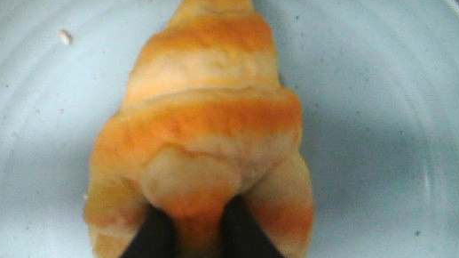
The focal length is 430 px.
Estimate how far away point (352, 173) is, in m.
0.169
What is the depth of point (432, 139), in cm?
16.4
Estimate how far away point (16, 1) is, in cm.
13.4
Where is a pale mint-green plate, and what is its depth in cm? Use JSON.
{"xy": [381, 55], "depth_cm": 16.0}
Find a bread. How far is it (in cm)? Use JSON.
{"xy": [203, 132], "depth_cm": 10.7}
